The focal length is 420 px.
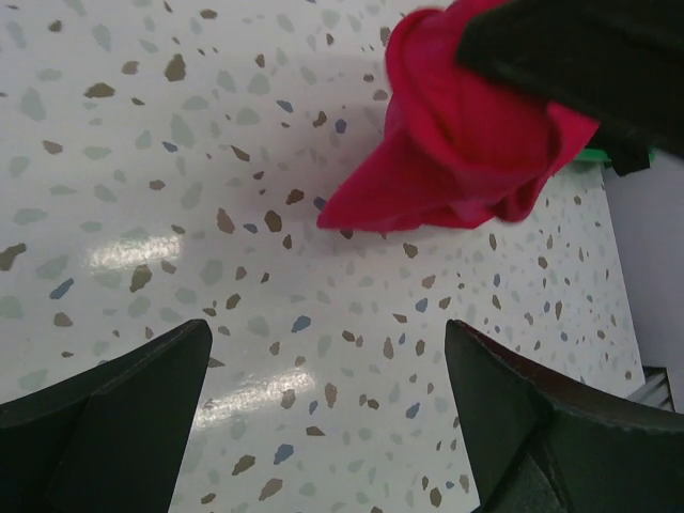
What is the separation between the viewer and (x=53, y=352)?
0.848 feet

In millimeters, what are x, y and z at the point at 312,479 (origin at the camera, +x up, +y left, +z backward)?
(-179, 30, -339)

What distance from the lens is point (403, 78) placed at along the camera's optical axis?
0.148 m

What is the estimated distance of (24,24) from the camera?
0.271m

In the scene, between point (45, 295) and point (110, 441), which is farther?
point (45, 295)

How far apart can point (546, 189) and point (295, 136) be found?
371mm

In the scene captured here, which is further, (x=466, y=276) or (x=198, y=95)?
(x=466, y=276)

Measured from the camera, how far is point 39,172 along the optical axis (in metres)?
0.265

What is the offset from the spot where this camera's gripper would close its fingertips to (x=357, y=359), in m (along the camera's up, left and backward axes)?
(-0.065, -0.016, -0.226)

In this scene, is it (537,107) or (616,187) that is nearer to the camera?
(537,107)

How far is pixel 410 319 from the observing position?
0.413m

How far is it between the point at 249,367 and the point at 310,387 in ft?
0.186

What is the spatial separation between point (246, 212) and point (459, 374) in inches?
9.74

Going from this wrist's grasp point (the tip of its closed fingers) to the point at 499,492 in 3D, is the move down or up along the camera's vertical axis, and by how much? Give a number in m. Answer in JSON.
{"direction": "down", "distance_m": 0.031}

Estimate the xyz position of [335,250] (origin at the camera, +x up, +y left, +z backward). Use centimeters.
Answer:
(0.8, 1.2, -37.6)

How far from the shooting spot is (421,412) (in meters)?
0.406

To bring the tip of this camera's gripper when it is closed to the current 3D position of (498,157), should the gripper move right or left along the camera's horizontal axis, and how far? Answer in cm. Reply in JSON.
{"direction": "right", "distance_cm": 5.8}

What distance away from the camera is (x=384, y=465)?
1.236 ft

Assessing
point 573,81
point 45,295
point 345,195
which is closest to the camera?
point 573,81

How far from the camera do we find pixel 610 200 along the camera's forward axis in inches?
26.64

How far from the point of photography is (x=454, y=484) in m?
0.418

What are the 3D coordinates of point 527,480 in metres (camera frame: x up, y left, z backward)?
(-0.044, -0.036, -0.083)

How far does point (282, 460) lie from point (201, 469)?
0.063 m

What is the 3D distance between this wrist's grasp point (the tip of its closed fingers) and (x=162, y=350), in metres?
0.056

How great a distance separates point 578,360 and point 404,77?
0.541 metres

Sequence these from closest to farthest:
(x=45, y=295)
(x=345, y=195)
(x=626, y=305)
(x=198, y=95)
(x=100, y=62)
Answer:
(x=345, y=195) < (x=45, y=295) < (x=100, y=62) < (x=198, y=95) < (x=626, y=305)

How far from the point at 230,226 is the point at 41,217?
0.122 meters
